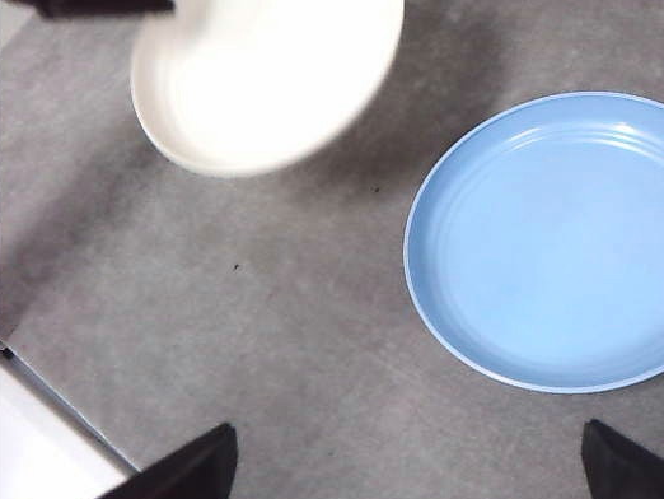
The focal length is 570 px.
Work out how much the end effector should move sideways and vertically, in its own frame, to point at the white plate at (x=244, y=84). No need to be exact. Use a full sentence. The sideways and vertical offset from the gripper's axis to the white plate at (x=244, y=84) is 110 mm left and 69 mm up.
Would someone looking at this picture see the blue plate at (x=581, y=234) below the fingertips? No.
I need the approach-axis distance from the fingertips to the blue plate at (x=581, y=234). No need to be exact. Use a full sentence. Measured along the approach axis, the fingertips are short of the blue plate at (x=581, y=234) by 243 mm.
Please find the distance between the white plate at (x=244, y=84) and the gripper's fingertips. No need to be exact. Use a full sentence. From the end effector fingertips to the white plate at (x=244, y=84) it is 332 mm.
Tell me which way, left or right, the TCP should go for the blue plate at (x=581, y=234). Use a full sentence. Horizontally, the blue plate at (x=581, y=234) is offset from the gripper to the right.
